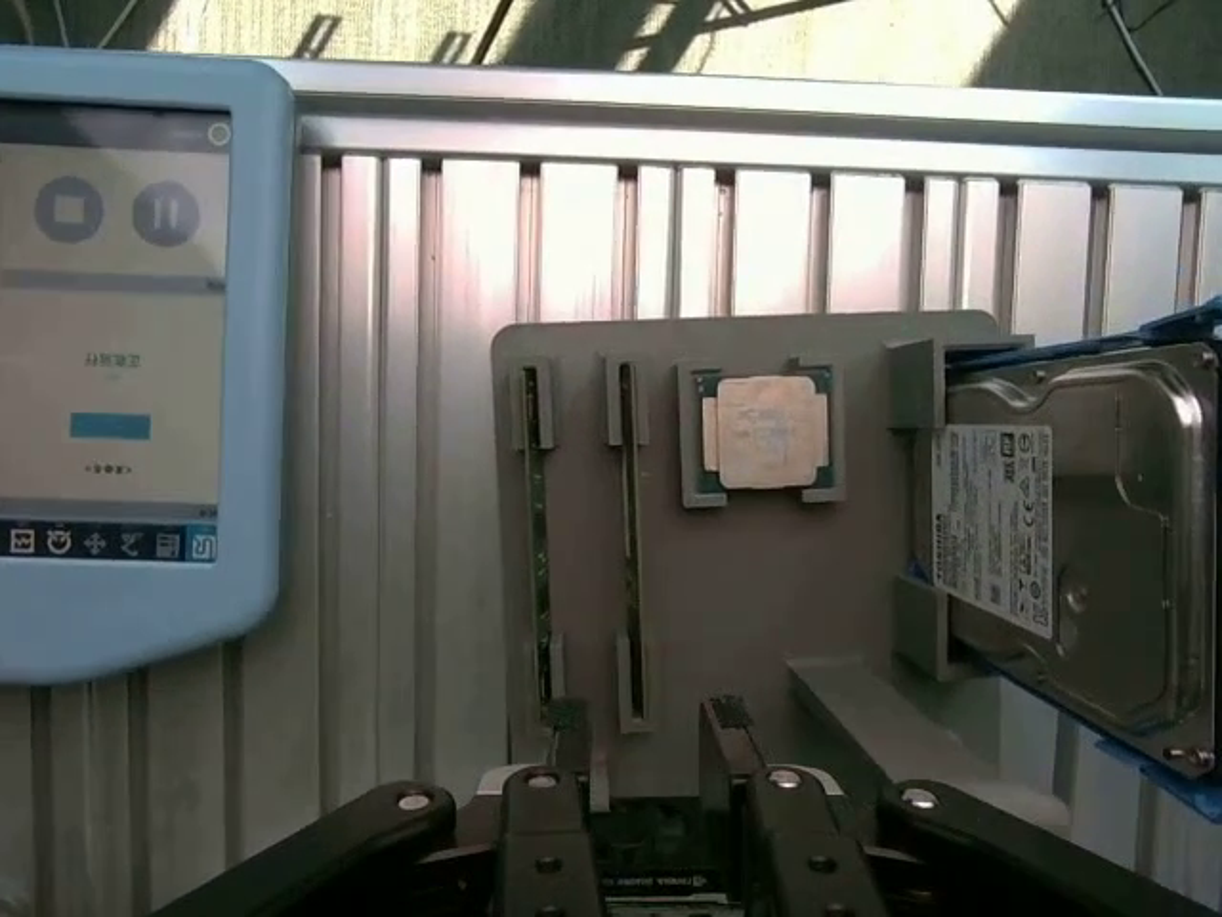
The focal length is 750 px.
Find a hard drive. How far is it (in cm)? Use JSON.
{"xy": [1075, 459], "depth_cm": 20.2}
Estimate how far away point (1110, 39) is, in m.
1.17
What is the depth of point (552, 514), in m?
0.30
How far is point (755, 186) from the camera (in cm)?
30.9
